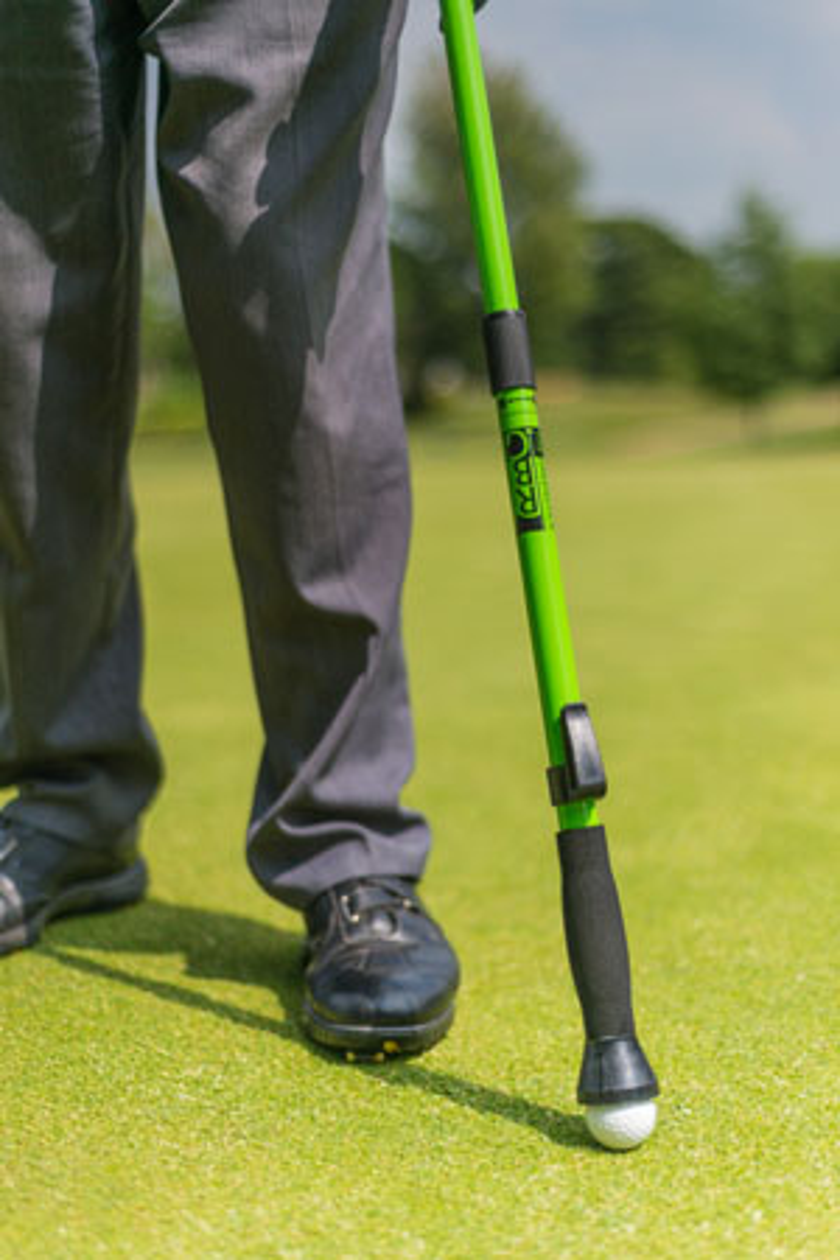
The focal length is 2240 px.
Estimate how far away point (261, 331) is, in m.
1.486
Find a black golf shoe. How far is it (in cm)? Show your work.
Location: (376, 970)
Edge pixels: (359, 880), (390, 1054)
Span in pixels = √((390 − 359)² + (1054 − 880)²) = 177 px
Actual span ≈ 11.7 cm
Distance = focal length × actual span ÷ span in pixels = 2240 × 11.7 ÷ 177 = 148.1 cm
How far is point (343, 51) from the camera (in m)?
1.466
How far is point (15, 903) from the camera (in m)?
1.634
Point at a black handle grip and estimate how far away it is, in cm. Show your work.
Location: (600, 970)
Edge pixels: (581, 830), (617, 1101)
Span in pixels = √((617 − 581)² + (1101 − 830)²) = 273 px
Actual span ≈ 16.1 cm
Distance = focal length × actual span ÷ span in pixels = 2240 × 16.1 ÷ 273 = 132.1 cm
